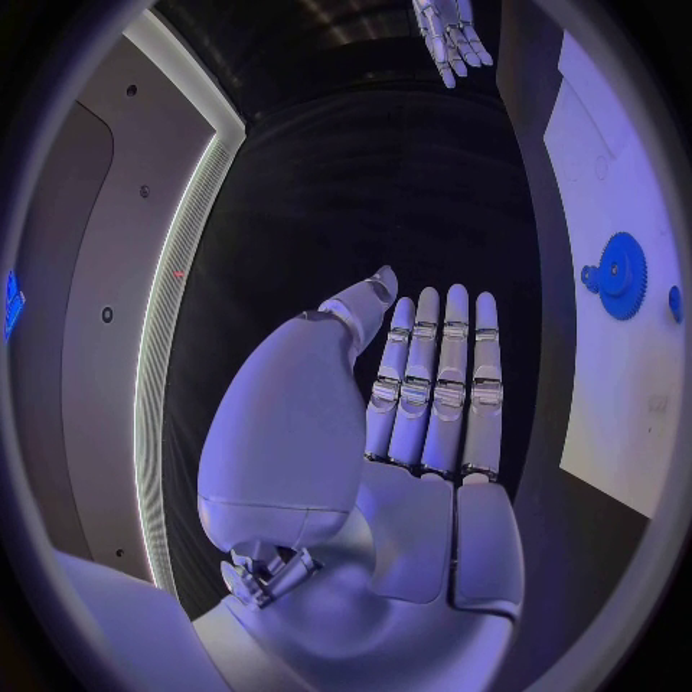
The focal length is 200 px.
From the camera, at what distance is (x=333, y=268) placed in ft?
1.968

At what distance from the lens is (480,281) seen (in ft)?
1.423

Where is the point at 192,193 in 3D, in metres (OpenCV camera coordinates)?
(-1.072, -0.840, 0.921)

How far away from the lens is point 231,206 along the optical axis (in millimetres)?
915

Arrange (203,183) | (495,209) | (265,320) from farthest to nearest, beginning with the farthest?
1. (203,183)
2. (265,320)
3. (495,209)

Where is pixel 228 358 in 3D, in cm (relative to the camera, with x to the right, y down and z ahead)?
(-52.3, 3.7, 75.4)

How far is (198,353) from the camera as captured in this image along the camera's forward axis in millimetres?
849

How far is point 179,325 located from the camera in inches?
38.68

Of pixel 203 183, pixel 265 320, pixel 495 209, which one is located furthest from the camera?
pixel 203 183

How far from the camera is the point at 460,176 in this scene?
18.70 inches

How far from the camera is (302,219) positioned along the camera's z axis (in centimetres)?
68.0

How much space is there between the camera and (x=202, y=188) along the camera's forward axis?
966 mm

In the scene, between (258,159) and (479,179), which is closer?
(479,179)

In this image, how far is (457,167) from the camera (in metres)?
0.481

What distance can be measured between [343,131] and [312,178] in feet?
0.798

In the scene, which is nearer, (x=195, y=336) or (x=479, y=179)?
(x=479, y=179)

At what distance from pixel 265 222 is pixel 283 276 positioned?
0.279 metres

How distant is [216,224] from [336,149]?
81.5 cm

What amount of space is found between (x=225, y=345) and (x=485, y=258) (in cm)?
98.8

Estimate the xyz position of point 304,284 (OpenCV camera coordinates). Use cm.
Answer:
(-15.0, -16.9, 63.7)

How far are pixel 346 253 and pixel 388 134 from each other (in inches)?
18.22

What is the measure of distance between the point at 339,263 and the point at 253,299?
0.388 metres

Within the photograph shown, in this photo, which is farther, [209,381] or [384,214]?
[209,381]
